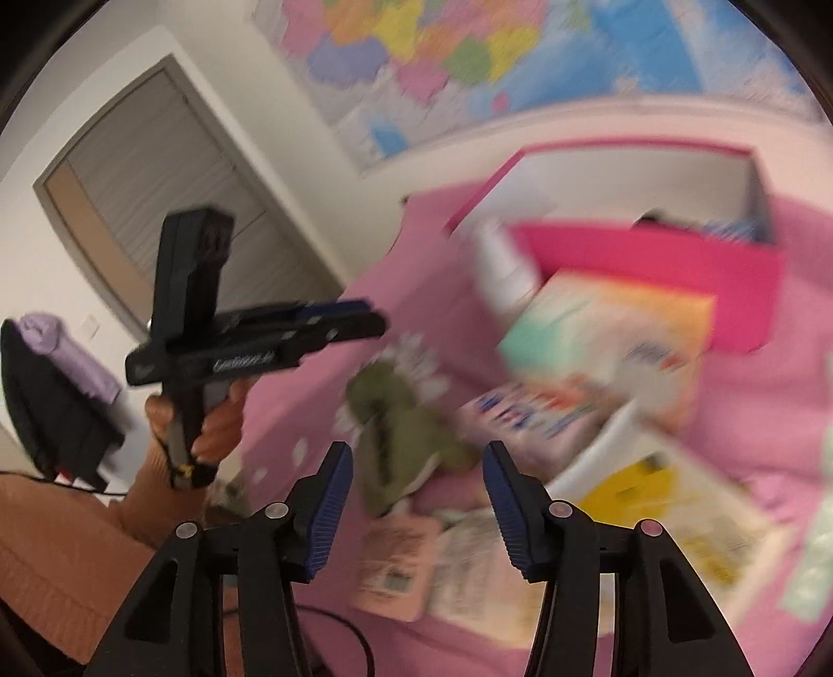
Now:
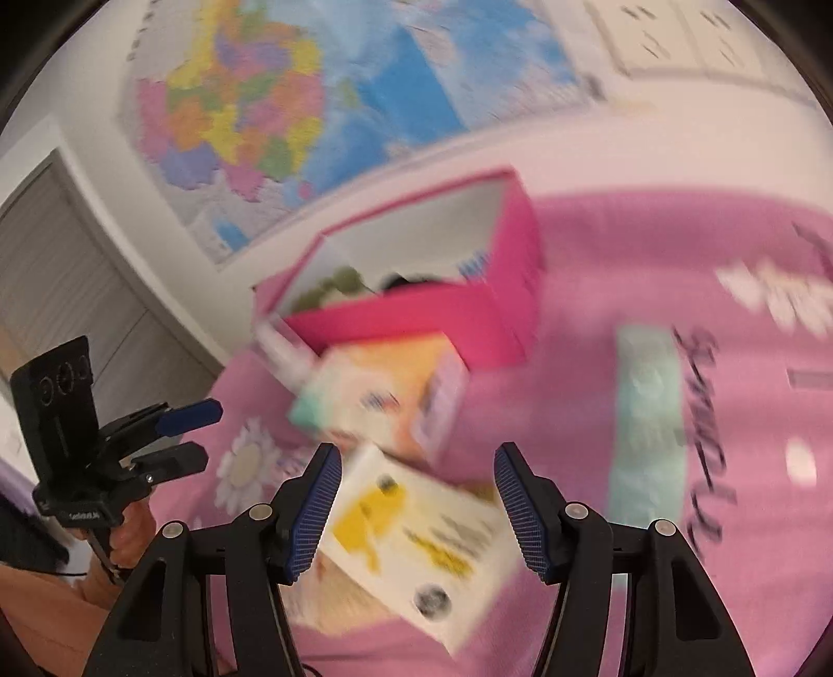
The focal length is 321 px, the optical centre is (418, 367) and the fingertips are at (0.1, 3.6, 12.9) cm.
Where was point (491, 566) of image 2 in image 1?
[750, 580]
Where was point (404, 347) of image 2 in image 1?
[666, 298]
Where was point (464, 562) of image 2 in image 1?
[730, 571]
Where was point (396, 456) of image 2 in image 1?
[667, 429]
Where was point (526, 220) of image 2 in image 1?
[771, 208]
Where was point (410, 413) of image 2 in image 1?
[688, 379]
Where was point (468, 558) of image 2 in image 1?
[734, 568]
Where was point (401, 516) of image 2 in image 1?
[673, 505]
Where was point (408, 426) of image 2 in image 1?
[684, 394]
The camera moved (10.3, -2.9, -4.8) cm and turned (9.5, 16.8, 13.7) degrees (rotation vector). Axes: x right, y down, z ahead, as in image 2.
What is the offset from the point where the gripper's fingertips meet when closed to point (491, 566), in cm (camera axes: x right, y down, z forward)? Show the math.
Match in image 1: (750, 580)
Lens distortion: too large to triangulate
Depth by eye ≈ 12.7 cm
Right of the camera ≈ 3.4 cm
Down from the camera ≈ 9.4 cm
From the fingertips = (right, down, depth) − fingertips = (3.4, 9.4, 12.7) − (0.1, 3.6, 12.9) = (3.3, 5.8, -0.2) cm
Between the fingers? no
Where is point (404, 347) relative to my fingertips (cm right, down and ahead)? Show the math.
Match in image 1: (666, 298)
Lens distortion: too large to triangulate
Depth by eye ≈ 24.2 cm
Right of the camera = (x − centre x) × depth / focal length = (404 − 418) × 24.2 / 321 = -1.1 cm
Down from the camera = (y − centre y) × depth / focal length = (347 − 367) × 24.2 / 321 = -1.5 cm
From the fingertips = (right, down, depth) − fingertips = (-1.1, -1.5, 24.2) − (0.1, 3.6, 12.9) = (-1.2, -5.1, 11.3) cm
Between the fingers? no
